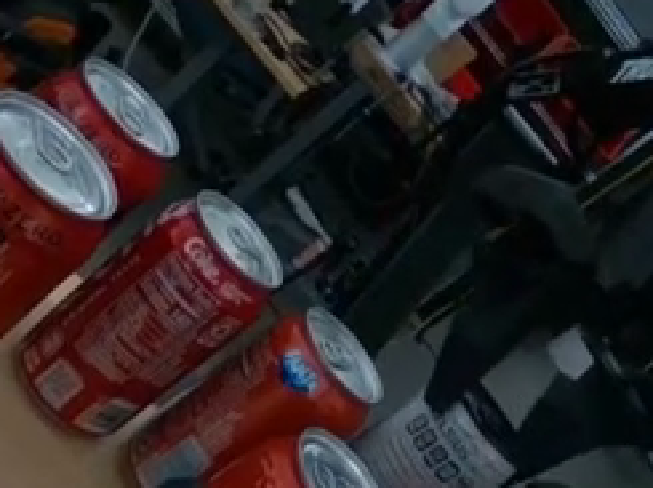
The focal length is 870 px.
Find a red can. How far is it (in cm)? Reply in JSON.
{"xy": [302, 382], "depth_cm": 38.2}
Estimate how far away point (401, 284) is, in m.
0.594
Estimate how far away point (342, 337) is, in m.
0.418
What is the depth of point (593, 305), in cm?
38.0
